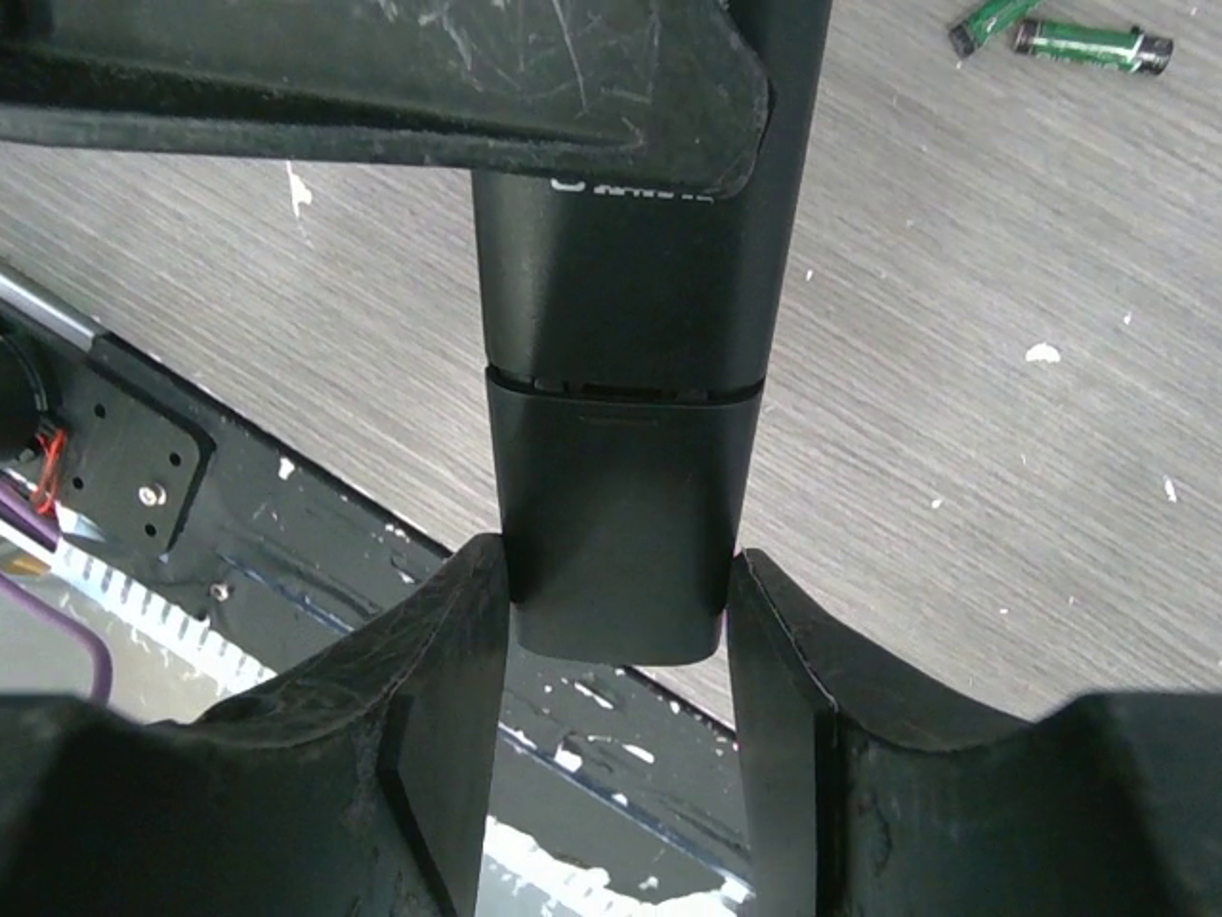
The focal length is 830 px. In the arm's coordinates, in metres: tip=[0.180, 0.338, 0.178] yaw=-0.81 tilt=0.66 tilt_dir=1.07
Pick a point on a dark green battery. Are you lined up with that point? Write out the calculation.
Dark green battery: at (1135, 52)
Spot straight below the gripper: (619, 554)
Error right in the image ≈ 0.116 m
Error up in the image ≈ 0.109 m
Image right, in the arm's axes = (cos(yaw), sin(yaw)) = (cos(-0.81), sin(-0.81)) = (0.689, -0.724)
Image up, in the arm's axes = (-sin(yaw), cos(yaw)) = (0.724, 0.689)
Move = error right × image right + error up × image up = 0.116 × (0.689, -0.724) + 0.109 × (0.724, 0.689) = (0.159, -0.009) m
Target = tip + move = (0.180, 0.338) + (0.159, -0.009) = (0.339, 0.329) m
Length of the move = √(0.159² + (-0.009)²) = 0.159 m
Lined up (within 0.02 m)? 0.159 ≥ 0.02, so no
